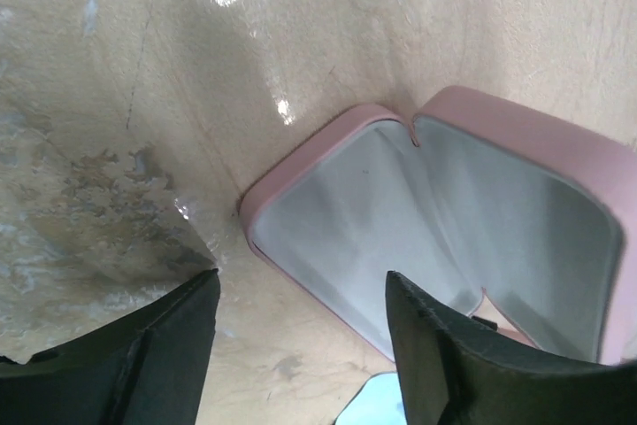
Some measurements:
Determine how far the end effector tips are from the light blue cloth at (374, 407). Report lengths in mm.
Estimated at 183 mm.
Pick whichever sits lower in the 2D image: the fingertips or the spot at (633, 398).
The spot at (633, 398) is lower in the 2D image.
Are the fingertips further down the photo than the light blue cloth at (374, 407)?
No.
